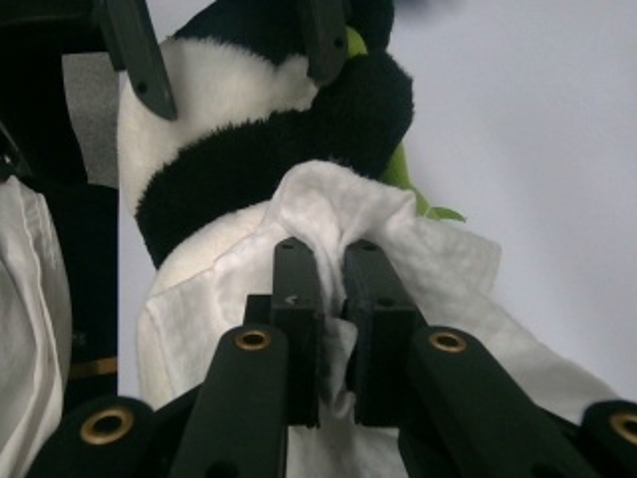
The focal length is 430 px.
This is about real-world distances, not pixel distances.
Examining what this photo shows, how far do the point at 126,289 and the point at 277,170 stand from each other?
0.15 m

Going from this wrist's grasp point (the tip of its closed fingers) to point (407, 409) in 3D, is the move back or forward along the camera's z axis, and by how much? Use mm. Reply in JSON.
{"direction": "back", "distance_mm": 37}

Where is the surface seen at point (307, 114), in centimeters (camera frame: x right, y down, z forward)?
(-0.4, -4.6, 16.0)

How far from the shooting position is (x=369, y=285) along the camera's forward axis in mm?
84

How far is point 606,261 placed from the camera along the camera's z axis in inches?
10.02

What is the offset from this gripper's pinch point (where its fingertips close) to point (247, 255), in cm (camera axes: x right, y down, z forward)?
(-1.7, -0.4, 0.0)

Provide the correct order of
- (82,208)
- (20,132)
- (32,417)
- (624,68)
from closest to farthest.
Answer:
(32,417)
(624,68)
(82,208)
(20,132)

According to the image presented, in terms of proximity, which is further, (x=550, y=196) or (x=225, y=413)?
(x=550, y=196)

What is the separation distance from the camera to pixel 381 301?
0.08 m

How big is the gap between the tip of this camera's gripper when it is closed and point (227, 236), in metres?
0.04

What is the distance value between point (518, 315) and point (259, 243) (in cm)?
17.7

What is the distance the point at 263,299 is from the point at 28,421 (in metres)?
0.27

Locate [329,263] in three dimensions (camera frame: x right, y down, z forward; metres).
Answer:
(0.002, 0.006, 0.106)

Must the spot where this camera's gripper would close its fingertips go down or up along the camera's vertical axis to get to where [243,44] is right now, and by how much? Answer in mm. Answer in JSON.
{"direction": "up", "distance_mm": 77}

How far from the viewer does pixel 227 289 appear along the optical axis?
11.0 centimetres

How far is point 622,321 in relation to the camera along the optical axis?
23.5 cm

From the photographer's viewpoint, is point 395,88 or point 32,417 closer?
point 395,88

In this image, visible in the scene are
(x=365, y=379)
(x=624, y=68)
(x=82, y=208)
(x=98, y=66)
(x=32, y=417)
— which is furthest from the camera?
(x=98, y=66)

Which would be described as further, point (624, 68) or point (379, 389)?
point (624, 68)

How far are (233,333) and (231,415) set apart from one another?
0.02 m

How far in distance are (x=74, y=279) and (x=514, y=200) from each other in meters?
0.34

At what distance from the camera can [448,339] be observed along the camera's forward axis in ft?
0.24

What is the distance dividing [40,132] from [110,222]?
0.18m

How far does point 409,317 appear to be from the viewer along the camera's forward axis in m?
0.08

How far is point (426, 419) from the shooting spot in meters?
0.07

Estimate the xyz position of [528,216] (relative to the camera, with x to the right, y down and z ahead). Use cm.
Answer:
(12.6, -1.4, 27.3)

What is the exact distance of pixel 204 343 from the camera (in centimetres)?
10.6
